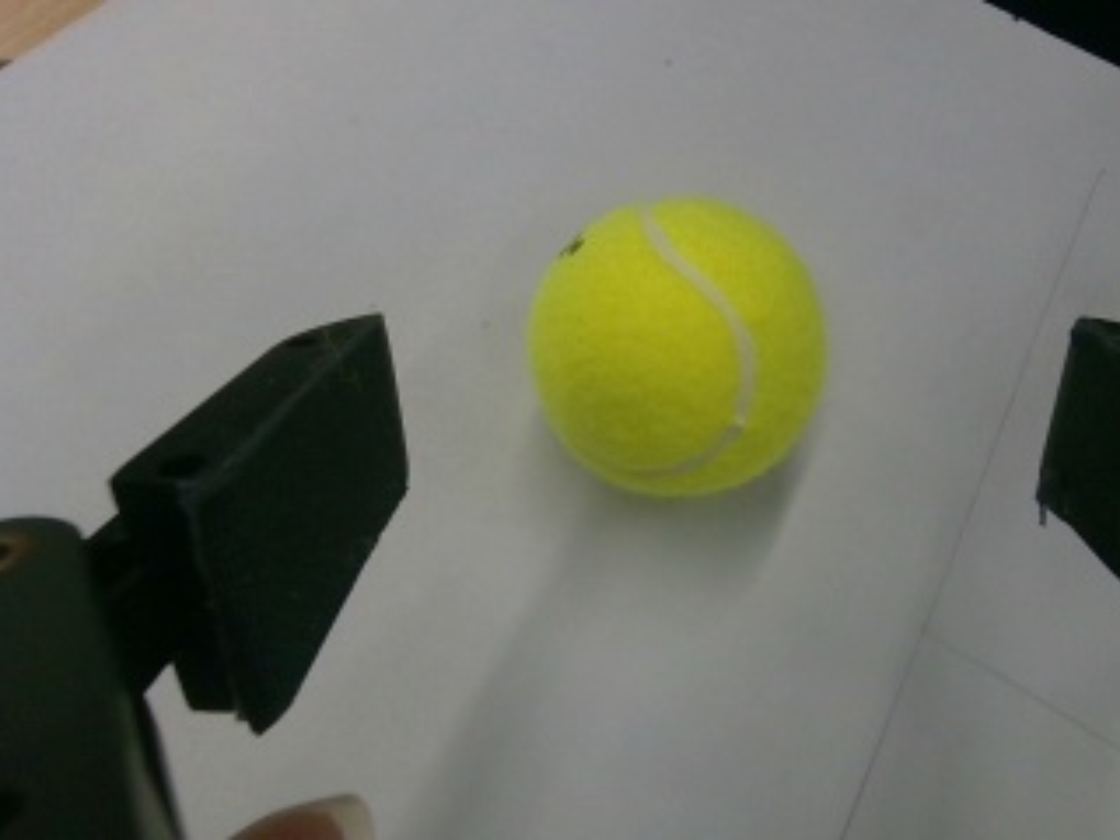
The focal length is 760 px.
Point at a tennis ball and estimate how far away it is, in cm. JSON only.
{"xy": [677, 323], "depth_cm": 14.1}
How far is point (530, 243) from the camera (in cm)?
22.0
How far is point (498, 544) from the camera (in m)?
0.181
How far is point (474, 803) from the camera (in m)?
0.157
